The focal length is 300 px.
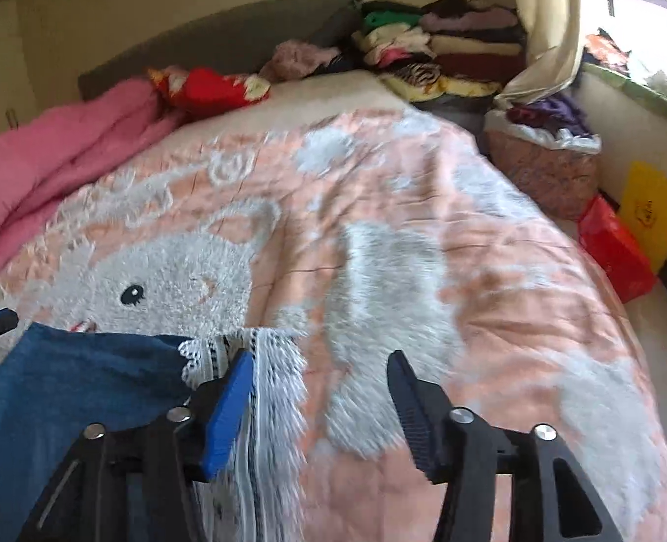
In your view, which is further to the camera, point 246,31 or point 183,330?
point 246,31

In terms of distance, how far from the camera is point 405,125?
0.475m

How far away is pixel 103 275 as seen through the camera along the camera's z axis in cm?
26.1

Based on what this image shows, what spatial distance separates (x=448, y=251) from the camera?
0.696 feet

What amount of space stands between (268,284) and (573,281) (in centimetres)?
23.9

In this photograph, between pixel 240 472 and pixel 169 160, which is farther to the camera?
pixel 169 160

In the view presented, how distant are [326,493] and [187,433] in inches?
3.32

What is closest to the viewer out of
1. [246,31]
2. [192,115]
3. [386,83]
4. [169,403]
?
[169,403]

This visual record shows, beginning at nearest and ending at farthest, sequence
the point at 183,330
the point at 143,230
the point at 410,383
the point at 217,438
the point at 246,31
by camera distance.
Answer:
the point at 217,438
the point at 410,383
the point at 183,330
the point at 143,230
the point at 246,31

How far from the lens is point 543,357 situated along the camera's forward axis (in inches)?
5.72

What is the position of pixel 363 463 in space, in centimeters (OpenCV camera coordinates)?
(1.5, 9.1, 12.2)

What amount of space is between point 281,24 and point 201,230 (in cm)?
183.9

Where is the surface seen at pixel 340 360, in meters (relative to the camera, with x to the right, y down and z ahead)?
(0.004, 0.050, 0.164)

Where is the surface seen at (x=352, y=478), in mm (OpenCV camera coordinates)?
(10, 97, 117)

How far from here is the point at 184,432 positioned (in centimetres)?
6.5

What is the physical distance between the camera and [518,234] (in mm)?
219

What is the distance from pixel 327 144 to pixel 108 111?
787 millimetres

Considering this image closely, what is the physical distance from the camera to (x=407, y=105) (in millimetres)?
692

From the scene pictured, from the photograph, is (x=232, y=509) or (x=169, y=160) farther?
(x=169, y=160)

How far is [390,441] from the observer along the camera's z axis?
0.129m

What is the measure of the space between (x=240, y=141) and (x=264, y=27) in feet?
5.097

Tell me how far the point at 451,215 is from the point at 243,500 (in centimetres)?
24.9

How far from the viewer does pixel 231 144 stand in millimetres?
513
